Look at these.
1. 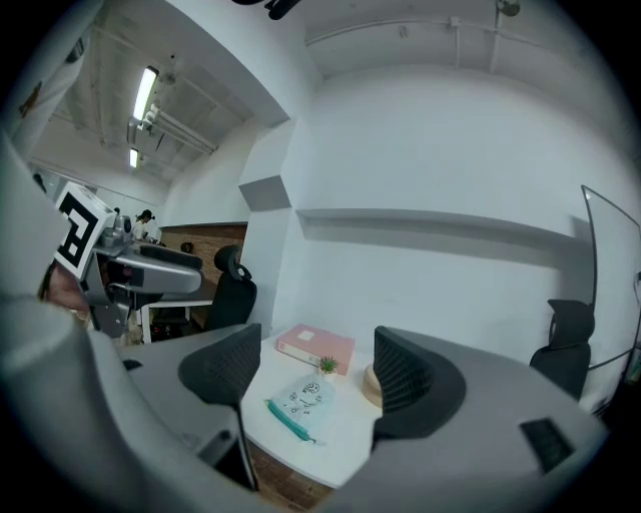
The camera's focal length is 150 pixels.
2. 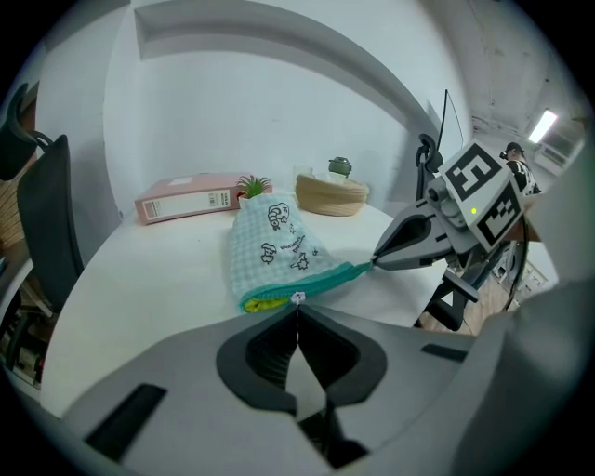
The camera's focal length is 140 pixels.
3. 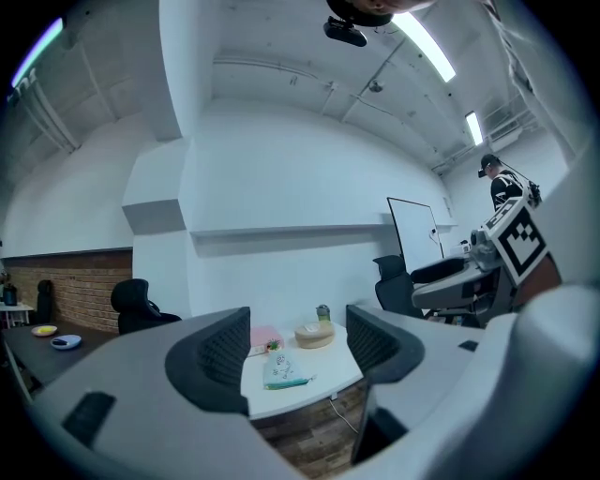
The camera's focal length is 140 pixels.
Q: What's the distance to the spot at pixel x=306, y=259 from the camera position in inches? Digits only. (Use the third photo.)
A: 45.0
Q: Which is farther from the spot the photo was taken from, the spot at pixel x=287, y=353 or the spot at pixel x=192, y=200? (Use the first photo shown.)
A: spot at pixel x=192, y=200
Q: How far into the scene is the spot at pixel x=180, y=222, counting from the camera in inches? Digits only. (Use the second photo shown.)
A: 10.0
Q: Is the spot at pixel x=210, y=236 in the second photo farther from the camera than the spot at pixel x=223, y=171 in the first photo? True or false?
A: false
